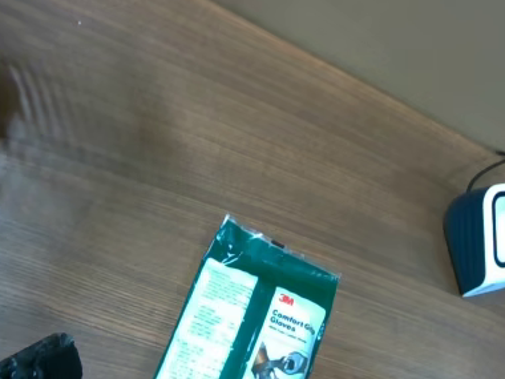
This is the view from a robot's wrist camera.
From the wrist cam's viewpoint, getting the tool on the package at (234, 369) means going down.
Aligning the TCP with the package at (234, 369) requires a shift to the left.
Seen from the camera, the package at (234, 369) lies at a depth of 382 millimeters.
